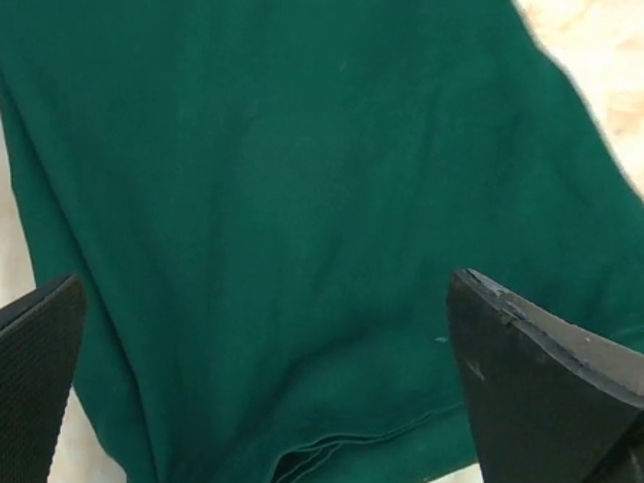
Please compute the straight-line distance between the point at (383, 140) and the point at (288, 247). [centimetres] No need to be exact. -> Best guess: 8 cm.
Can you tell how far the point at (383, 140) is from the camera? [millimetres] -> 338 mm or so.
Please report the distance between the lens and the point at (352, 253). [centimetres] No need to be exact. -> Close to 32 cm.
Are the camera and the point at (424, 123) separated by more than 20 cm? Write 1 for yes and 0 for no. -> 1
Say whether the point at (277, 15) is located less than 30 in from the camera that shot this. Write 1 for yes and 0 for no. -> 1
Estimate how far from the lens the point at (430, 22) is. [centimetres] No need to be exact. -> I'd estimate 35 cm.
